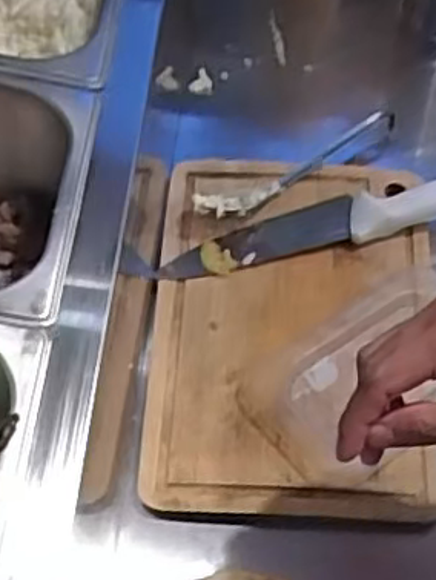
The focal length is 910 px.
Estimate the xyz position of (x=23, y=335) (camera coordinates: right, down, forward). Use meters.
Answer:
(-0.100, 0.024, 0.473)

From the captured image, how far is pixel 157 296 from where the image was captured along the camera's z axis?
2.188 feet

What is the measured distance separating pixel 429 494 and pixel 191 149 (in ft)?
1.120

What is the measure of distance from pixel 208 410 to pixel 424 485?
15.1cm

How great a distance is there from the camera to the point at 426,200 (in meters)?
0.687

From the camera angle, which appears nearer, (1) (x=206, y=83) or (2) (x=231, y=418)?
(2) (x=231, y=418)

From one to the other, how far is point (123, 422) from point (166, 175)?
0.218 meters

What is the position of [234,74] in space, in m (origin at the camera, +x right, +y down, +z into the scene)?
(0.015, -0.181, 0.807)

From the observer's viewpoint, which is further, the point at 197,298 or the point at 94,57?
the point at 197,298

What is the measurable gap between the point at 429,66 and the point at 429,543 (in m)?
0.466

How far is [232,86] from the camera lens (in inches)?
31.81

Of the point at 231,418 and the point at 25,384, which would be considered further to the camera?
the point at 231,418

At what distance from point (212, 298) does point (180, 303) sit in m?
0.024

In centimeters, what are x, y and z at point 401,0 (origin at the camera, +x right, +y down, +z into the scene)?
(16.8, -26.0, 86.4)

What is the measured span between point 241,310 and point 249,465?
0.121m

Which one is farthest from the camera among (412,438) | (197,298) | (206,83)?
(206,83)

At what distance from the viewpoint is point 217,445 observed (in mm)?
589

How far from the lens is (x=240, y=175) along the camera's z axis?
73.3 centimetres

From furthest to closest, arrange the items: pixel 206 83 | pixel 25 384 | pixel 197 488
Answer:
pixel 206 83 → pixel 197 488 → pixel 25 384

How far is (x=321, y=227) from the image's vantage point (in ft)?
2.279

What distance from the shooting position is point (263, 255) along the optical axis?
0.679 m

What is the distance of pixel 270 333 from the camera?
0.631 meters

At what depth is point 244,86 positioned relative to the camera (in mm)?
815
